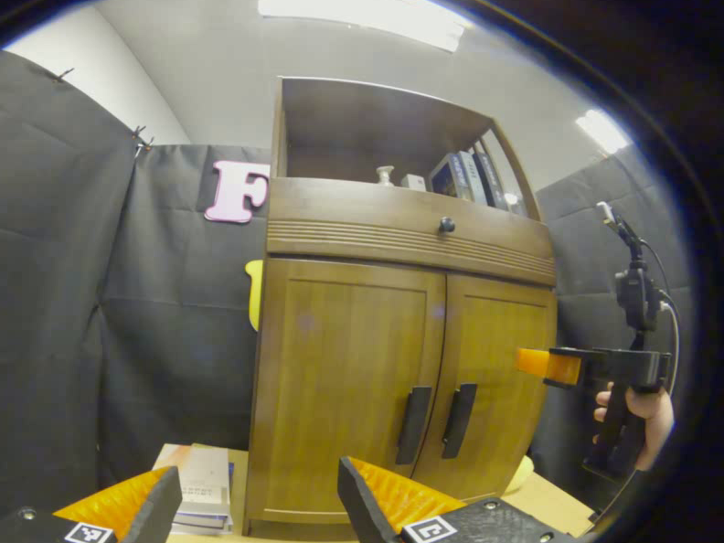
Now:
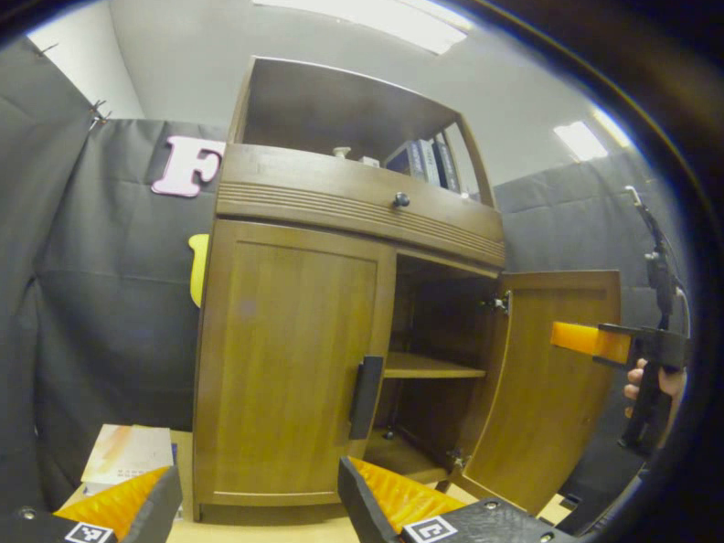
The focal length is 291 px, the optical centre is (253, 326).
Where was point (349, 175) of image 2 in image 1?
[393, 202]
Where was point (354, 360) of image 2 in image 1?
[403, 390]
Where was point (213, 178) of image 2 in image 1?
[263, 204]
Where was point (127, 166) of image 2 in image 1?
[178, 194]
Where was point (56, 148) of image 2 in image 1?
[104, 179]
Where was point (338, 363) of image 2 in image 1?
[388, 392]
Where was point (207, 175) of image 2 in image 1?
[257, 199]
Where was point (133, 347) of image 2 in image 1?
[196, 370]
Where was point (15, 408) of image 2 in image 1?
[78, 426]
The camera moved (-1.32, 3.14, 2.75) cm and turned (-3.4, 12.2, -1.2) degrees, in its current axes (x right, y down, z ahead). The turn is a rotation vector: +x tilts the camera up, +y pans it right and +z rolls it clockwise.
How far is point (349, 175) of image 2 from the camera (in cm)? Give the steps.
Match in image 1: (393, 202)
Lens distortion: too large to triangulate
Depth ≈ 41.2 cm
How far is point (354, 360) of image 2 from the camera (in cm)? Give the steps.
Match in image 1: (403, 390)
Lens distortion: too large to triangulate
Depth ≈ 43.1 cm
